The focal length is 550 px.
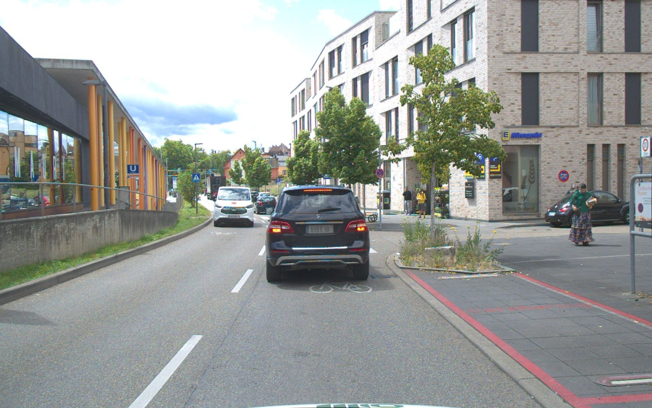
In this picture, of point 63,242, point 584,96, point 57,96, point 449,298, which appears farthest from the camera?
point 584,96

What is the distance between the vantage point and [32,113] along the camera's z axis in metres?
17.0

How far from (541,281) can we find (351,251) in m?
3.21

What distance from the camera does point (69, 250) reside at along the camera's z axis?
1227cm

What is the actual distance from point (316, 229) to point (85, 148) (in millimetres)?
21963

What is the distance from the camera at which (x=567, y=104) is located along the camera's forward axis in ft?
88.7

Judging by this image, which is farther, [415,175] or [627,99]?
[415,175]

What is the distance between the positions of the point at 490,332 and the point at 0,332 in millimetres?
5527

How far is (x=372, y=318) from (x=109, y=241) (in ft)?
32.3

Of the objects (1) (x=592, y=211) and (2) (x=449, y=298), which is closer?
(2) (x=449, y=298)

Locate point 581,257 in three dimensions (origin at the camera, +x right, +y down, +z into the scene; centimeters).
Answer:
(534, 115, 1170)

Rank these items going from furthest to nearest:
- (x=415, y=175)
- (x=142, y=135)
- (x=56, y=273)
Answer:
(x=142, y=135) → (x=415, y=175) → (x=56, y=273)

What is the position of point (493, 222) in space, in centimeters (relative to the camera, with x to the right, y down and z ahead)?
(784, 99, 2653)

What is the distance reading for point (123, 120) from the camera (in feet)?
115

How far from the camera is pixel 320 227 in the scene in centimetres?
934

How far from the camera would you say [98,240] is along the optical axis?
13.9m

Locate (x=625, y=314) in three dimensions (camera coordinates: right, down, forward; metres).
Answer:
(3.54, 1.30, 6.59)

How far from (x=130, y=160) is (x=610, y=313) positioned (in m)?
40.6

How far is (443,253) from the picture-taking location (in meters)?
11.3

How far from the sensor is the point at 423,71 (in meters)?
13.1

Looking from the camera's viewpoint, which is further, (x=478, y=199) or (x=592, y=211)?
(x=478, y=199)

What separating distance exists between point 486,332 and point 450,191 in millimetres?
25199

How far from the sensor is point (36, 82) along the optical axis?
16.2 meters
